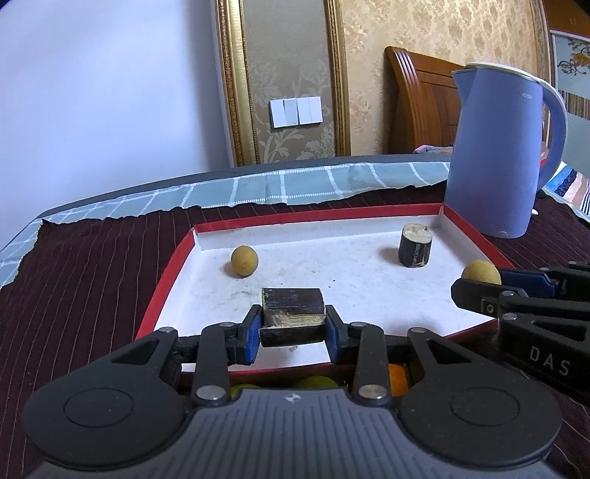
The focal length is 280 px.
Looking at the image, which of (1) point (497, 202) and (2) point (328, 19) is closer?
(1) point (497, 202)

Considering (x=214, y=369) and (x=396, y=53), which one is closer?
(x=214, y=369)

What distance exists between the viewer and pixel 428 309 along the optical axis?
217 millimetres

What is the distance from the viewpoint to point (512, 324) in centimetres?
8.4

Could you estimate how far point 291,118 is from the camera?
2.649 ft

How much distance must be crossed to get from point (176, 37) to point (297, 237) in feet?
2.61

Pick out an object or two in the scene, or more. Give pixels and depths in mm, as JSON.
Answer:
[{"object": "tray", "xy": [167, 279], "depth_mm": 234}, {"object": "smooth blue kettle", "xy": [494, 155], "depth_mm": 268}, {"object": "dark ribbed cloth", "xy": [92, 272], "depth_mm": 302}]

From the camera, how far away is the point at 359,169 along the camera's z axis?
52.4 centimetres

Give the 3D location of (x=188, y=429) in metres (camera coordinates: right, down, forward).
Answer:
(-0.022, 0.039, 0.045)

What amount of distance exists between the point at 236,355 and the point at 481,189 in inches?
14.12

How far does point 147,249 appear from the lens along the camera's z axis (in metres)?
0.34

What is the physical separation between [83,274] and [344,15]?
3.548 ft

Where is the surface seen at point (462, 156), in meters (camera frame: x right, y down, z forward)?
(0.236, -0.123, 0.315)

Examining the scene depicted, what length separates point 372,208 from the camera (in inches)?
12.47

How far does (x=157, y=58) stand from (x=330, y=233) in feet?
2.62

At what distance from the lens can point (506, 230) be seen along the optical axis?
29.6 centimetres

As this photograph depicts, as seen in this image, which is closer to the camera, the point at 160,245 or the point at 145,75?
the point at 160,245

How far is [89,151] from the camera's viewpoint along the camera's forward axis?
0.69 m
